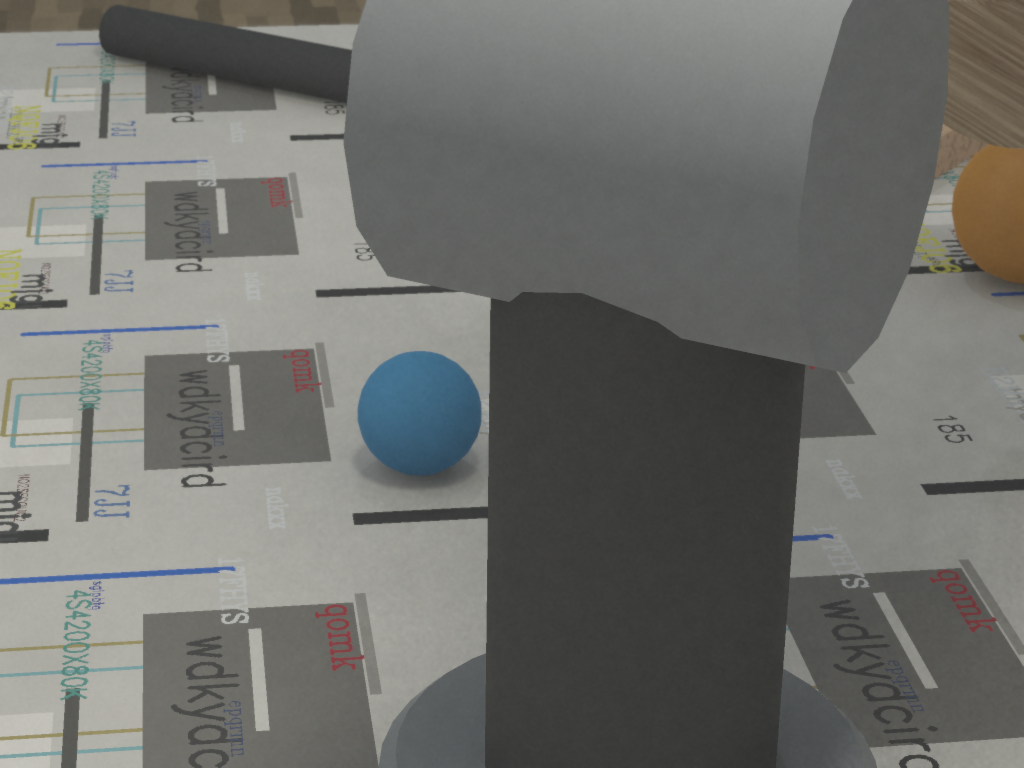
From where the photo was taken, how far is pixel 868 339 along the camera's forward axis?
1.612 ft

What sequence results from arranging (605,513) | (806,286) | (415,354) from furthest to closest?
(415,354) → (605,513) → (806,286)

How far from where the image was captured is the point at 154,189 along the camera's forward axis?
39.29 inches

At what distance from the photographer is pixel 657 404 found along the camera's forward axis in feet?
1.575

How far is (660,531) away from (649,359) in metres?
0.040

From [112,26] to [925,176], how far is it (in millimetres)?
717

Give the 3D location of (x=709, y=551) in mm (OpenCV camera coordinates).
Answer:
(42, 35, 497)

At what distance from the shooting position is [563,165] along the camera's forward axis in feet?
1.487

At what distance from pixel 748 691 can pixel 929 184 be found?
0.118 meters

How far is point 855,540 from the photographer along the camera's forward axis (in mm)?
725

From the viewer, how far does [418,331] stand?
2.840 feet

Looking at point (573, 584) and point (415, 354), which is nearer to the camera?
point (573, 584)

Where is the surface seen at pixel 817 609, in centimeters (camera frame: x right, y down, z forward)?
(8.9, 6.6, 68.6)

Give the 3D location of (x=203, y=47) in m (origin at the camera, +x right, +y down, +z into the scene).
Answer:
(-0.147, -0.160, 1.126)

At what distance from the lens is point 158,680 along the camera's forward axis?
0.646 m

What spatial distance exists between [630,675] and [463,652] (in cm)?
16.0

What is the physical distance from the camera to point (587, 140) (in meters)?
0.450

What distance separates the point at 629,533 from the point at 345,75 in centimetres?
62.8

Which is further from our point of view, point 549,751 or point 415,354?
point 415,354

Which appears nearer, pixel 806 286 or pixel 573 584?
pixel 806 286

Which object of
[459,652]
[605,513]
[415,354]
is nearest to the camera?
[605,513]

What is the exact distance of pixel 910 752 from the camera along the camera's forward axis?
619 mm

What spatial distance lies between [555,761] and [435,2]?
171 mm
